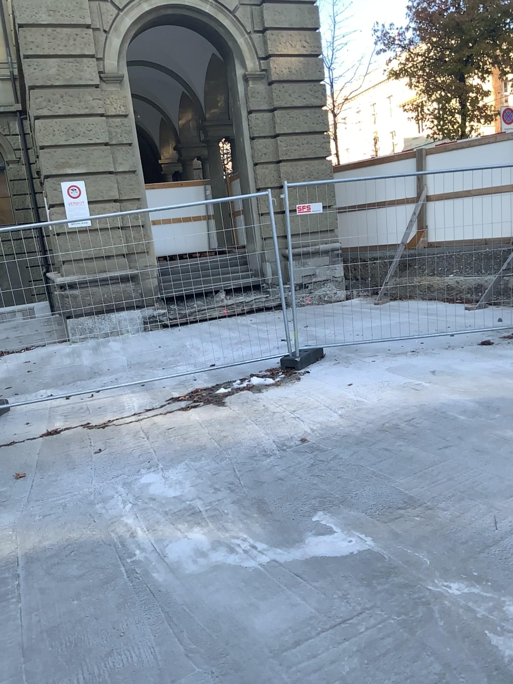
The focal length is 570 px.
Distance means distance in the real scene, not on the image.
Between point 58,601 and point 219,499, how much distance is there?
1078mm

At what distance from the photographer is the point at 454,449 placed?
3.61 meters

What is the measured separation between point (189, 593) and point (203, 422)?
2.44 m

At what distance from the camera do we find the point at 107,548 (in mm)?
3023

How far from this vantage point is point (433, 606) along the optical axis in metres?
2.22

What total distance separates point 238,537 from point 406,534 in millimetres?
850

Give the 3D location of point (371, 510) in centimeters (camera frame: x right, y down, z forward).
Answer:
(62, 93, 302)

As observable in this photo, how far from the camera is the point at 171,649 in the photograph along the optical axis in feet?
7.23

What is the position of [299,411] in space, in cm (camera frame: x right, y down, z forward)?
(37, 65, 477)

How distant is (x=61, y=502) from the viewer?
145 inches

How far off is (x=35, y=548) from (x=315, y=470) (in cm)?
171

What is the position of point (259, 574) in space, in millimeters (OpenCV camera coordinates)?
(18, 1099, 2600)

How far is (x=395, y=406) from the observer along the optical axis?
453cm

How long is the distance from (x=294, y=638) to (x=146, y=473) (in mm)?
2019

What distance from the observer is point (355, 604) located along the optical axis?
231 cm

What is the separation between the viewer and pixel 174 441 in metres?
4.55

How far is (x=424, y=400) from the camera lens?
4.56m
